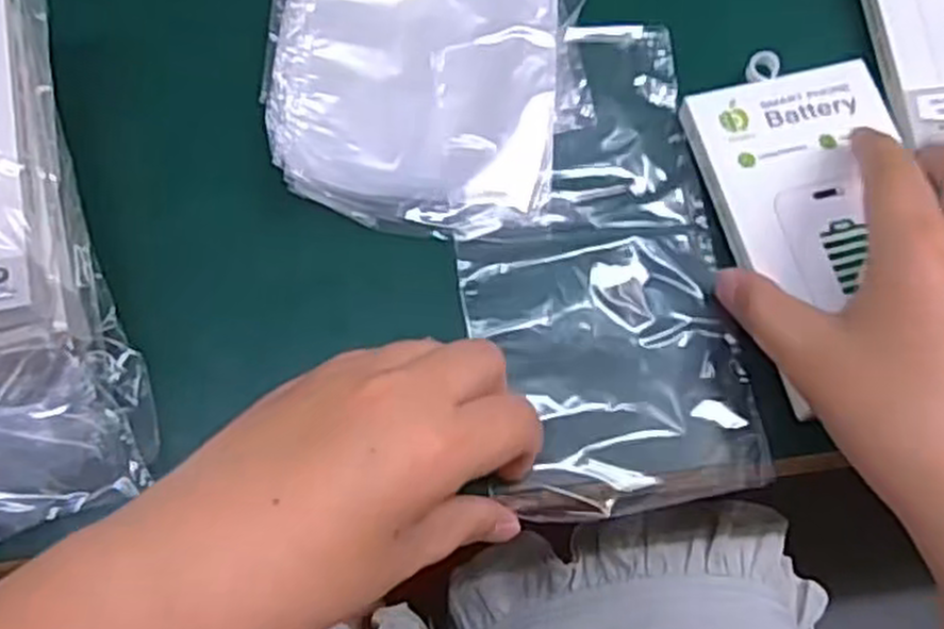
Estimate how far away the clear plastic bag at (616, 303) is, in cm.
32.2
